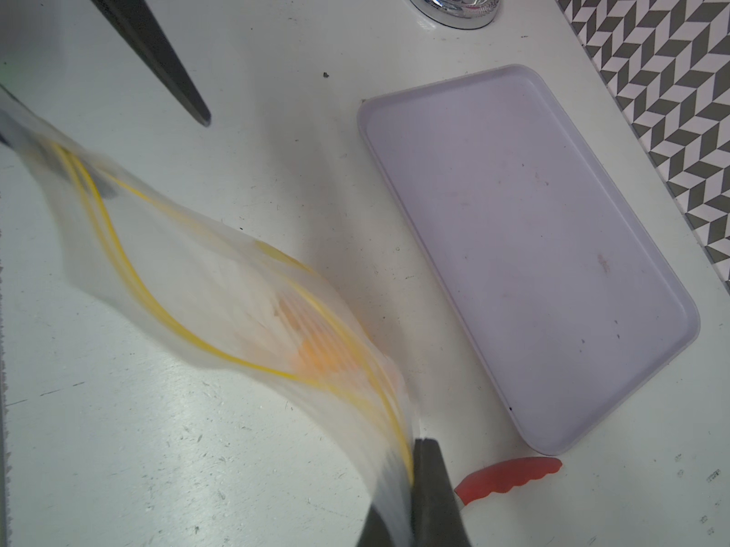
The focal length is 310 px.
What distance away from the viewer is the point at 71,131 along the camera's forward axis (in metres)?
0.30

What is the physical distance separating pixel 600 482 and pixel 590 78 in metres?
0.50

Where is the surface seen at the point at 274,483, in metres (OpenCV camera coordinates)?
(-0.066, 0.145, 0.227)

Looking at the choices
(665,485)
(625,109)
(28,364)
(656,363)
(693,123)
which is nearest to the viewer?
(28,364)

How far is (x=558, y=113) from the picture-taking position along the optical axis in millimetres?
413

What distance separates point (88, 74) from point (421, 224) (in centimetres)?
35.0

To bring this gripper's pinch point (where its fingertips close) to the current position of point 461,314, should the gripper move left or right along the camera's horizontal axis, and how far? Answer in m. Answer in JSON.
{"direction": "right", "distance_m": 0.084}

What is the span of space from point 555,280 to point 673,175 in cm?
25.4

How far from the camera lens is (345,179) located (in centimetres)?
32.8

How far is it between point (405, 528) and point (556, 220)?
1.246 feet

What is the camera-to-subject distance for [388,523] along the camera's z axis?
60 millimetres

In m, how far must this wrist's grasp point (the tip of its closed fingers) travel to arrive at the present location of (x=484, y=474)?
0.20

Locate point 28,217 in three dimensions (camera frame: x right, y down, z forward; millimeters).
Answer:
(-268, -41, 268)

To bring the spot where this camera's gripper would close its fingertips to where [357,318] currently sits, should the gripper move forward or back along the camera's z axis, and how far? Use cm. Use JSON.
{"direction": "forward", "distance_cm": 18.6}

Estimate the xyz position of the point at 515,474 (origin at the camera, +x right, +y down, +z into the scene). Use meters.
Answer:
(0.128, 0.159, 0.247)

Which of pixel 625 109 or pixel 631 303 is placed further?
pixel 625 109

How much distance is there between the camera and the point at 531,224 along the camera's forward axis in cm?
34.5

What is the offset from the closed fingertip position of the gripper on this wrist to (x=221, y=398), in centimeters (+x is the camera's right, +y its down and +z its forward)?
(-12.2, 3.6, 15.0)

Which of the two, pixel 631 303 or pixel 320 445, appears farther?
pixel 631 303

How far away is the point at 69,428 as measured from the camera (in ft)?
0.73

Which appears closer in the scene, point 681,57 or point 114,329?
point 114,329

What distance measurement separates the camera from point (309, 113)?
350 mm

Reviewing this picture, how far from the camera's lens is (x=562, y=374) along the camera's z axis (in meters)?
0.29

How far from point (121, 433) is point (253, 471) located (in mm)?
95

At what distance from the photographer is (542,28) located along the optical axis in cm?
47.7

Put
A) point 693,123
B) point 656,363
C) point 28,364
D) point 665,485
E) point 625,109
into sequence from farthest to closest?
point 625,109 → point 693,123 → point 656,363 → point 665,485 → point 28,364

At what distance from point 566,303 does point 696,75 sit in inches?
12.89
